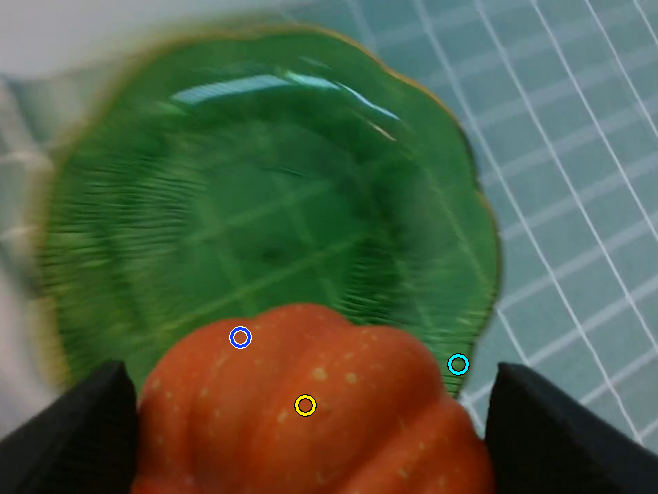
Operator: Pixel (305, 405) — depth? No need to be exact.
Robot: 97mm
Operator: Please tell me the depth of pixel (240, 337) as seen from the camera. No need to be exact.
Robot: 112mm
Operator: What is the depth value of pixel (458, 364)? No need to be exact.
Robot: 355mm
